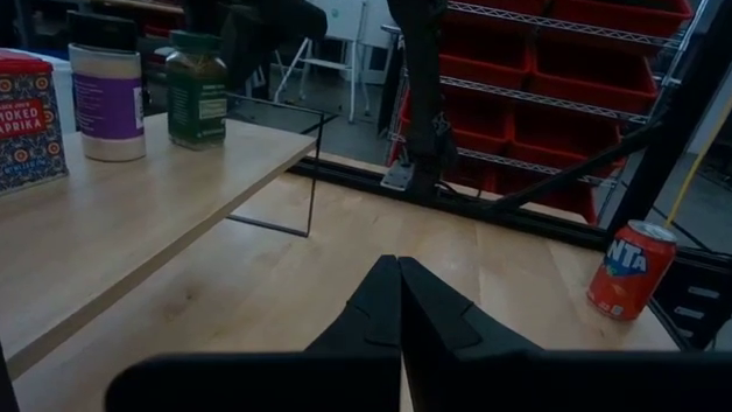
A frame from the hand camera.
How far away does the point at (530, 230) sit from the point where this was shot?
around 721 millimeters

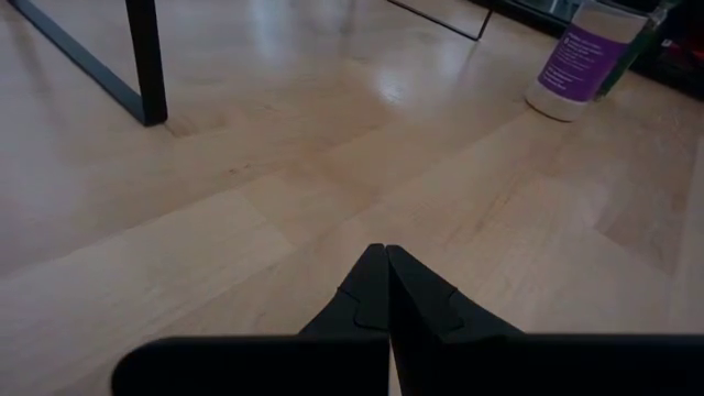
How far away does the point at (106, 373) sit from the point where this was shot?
around 100 millimeters

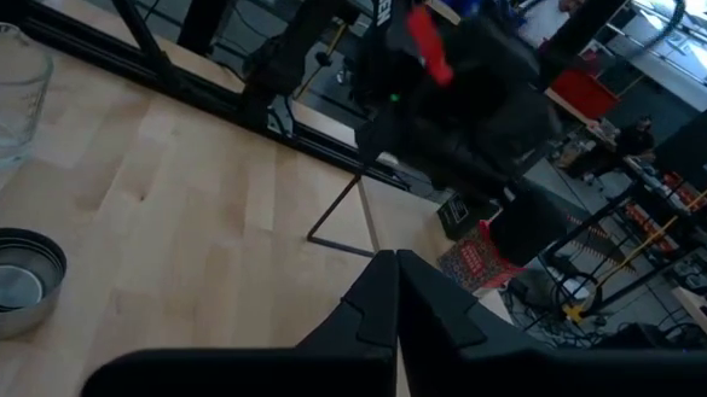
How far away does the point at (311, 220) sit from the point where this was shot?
around 661 millimeters

